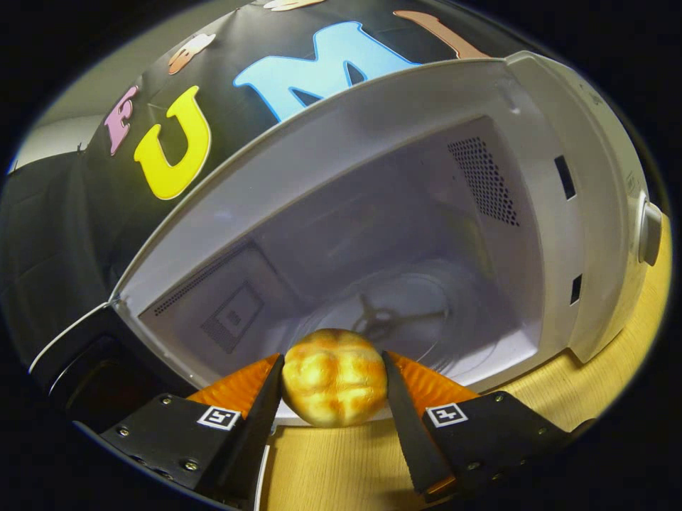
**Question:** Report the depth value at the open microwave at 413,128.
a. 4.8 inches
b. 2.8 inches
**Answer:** b. 2.8 inches

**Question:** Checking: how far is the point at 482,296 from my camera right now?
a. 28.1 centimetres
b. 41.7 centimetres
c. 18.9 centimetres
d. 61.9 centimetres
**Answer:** c. 18.9 centimetres

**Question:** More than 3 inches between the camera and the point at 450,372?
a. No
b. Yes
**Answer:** b. Yes

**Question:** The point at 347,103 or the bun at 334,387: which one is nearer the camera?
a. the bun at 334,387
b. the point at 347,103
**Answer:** b. the point at 347,103

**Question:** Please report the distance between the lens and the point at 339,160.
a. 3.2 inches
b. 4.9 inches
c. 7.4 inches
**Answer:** a. 3.2 inches

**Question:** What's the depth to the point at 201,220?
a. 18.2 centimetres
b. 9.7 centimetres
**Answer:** b. 9.7 centimetres

